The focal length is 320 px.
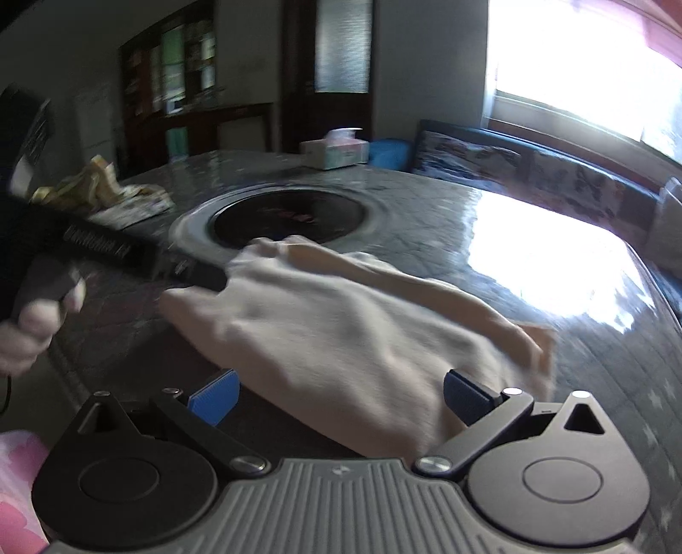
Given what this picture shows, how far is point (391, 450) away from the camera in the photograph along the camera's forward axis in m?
0.146

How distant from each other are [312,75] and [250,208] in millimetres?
2516

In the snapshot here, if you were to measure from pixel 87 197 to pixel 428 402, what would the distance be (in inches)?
25.45

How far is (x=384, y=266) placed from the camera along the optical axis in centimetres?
29.2

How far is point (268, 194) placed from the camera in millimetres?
519

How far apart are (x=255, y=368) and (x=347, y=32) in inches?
114.12

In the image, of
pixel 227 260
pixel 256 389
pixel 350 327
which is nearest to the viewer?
pixel 256 389

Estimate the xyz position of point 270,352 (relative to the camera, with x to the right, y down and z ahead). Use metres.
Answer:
(-0.043, 0.035, 0.191)

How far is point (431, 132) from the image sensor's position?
67.91 inches

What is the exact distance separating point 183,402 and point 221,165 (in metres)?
0.759

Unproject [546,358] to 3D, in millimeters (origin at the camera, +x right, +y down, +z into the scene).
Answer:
(153, 47, 198)

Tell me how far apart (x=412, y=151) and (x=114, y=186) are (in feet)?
5.729

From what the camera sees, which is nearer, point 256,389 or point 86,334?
point 256,389

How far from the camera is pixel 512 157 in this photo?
153.2 cm

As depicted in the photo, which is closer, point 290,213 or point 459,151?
point 290,213

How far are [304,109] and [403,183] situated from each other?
2385 mm

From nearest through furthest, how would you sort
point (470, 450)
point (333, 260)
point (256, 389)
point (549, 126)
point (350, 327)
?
point (470, 450) < point (256, 389) < point (350, 327) < point (333, 260) < point (549, 126)

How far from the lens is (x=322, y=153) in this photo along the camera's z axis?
62.1 centimetres

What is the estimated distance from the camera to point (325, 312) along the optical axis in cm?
22.5

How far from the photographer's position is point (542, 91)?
1821mm

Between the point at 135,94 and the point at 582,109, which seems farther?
the point at 135,94

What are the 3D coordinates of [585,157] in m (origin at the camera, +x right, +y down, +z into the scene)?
(1.734, -0.977, 1.595)

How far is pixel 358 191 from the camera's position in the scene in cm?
53.4
